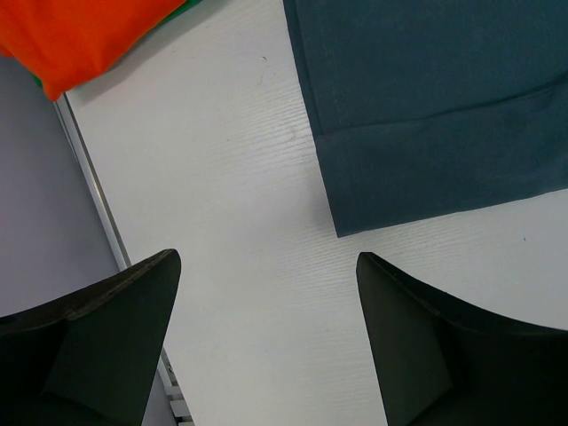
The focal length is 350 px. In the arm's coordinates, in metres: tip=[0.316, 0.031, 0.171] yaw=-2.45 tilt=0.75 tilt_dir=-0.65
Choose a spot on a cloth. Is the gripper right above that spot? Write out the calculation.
Cloth: pixel (437, 98)
Spot straight below the gripper: (311, 210)
Offset right in the picture ≈ 0.094 m
Offset up in the picture ≈ 0.090 m
Picture right, in the arm's axes = (cos(yaw), sin(yaw)) = (cos(-2.45), sin(-2.45)) = (-0.770, -0.638)
Picture up, in the arm's axes = (-sin(yaw), cos(yaw)) = (0.638, -0.770)
Move = offset right · picture right + offset up · picture up = 0.094 · (-0.770, -0.638) + 0.090 · (0.638, -0.770) = (-0.015, -0.129) m
Target = tip + move = (0.316, 0.031) + (-0.015, -0.129) = (0.301, -0.098) m
Length of the move = √((-0.015)² + (-0.129)²) = 0.130 m
Lined up (within 0.02 m)? 0.130 ≥ 0.02, so no
